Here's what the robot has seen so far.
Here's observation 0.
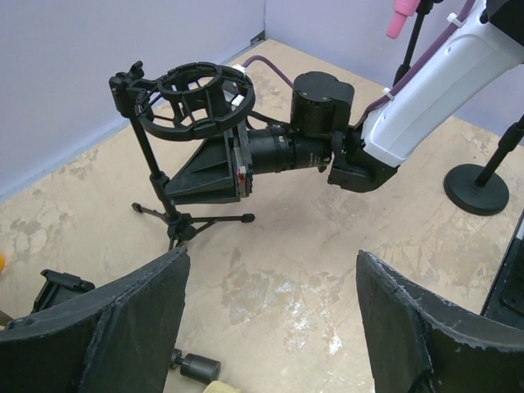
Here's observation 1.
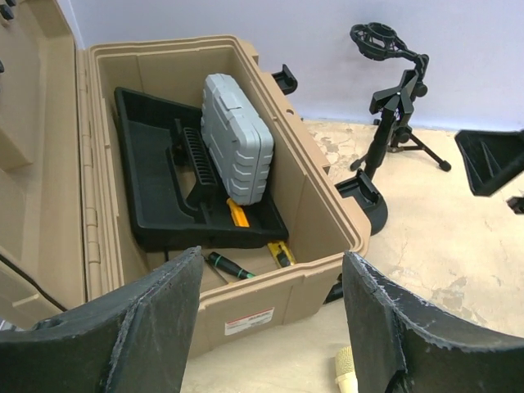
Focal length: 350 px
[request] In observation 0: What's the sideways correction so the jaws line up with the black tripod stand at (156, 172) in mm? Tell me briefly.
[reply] Roughly 147 mm left for the black tripod stand at (156, 172).
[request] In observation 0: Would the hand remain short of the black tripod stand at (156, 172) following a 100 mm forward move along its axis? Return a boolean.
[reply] True
